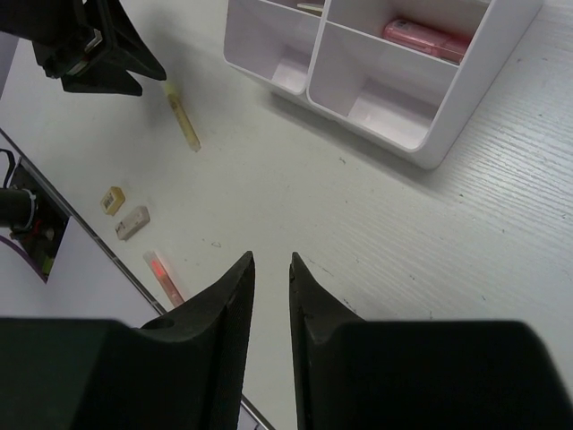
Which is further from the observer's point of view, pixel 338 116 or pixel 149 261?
pixel 149 261

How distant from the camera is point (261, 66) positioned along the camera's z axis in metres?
0.333

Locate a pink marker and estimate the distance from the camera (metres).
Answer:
(425, 38), 0.259 metres

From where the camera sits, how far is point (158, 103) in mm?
442

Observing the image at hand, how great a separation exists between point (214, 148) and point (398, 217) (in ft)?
0.704

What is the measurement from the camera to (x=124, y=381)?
3.6 centimetres

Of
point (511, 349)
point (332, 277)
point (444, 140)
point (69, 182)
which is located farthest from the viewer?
point (69, 182)

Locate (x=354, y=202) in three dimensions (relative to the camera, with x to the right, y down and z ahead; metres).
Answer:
(0.058, -0.016, 0.304)

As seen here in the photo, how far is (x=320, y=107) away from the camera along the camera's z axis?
0.810 ft

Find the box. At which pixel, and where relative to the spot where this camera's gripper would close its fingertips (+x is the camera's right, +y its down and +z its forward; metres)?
(483, 81), offset (0.138, -0.109, 0.082)

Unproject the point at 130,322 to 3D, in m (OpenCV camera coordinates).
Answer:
(-0.198, 0.130, 0.440)

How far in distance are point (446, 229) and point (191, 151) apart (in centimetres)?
28.5

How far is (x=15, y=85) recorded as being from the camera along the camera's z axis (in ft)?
2.146

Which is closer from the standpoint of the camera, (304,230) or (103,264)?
(304,230)

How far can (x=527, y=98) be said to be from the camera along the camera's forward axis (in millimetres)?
243

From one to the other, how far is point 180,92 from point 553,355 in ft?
1.427

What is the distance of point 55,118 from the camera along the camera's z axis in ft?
1.877

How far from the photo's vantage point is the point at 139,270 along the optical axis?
44.1 cm
